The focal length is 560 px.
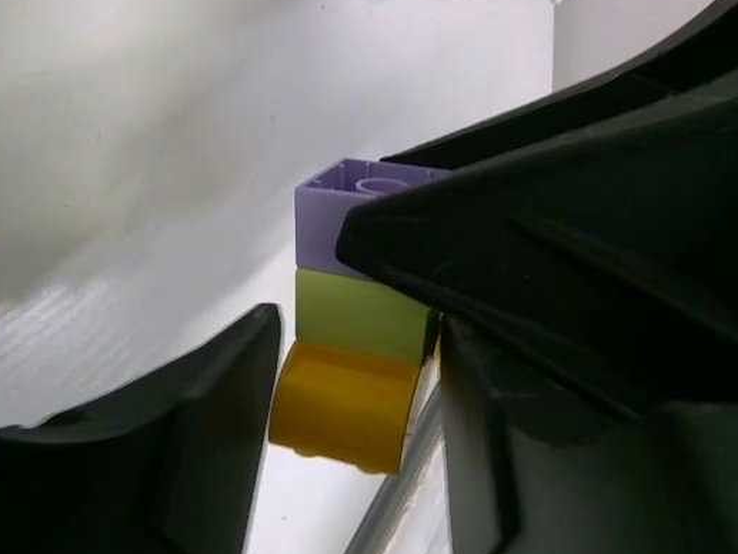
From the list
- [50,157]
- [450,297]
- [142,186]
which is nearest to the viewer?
[450,297]

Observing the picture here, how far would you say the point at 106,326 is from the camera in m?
0.17

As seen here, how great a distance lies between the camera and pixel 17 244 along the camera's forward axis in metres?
0.14

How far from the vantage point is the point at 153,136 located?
0.563 feet

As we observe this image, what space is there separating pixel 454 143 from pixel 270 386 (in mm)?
76

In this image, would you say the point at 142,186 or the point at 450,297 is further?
the point at 142,186

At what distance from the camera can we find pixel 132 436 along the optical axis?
0.07 meters

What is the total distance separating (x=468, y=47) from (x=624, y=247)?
0.33m

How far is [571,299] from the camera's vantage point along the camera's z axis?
0.349 ft

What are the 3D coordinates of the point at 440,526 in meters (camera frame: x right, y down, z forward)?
(0.064, 0.224, 0.509)

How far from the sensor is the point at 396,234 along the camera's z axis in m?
0.11

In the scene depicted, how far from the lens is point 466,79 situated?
391mm

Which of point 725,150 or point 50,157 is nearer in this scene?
point 725,150

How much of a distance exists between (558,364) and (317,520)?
243 mm

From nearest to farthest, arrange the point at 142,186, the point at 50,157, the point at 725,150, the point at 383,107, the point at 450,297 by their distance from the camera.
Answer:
the point at 725,150 → the point at 450,297 → the point at 50,157 → the point at 142,186 → the point at 383,107

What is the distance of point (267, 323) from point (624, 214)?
0.270ft

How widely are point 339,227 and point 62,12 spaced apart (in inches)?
3.70

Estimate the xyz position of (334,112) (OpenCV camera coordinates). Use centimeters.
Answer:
(-1.6, -7.6, 25.5)

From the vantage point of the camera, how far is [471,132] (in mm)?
136

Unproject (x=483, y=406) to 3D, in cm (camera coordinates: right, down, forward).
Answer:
(1.7, 1.9, 8.4)

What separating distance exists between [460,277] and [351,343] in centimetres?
3.5

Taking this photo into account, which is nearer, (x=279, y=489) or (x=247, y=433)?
(x=247, y=433)

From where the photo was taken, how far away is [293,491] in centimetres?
28.3
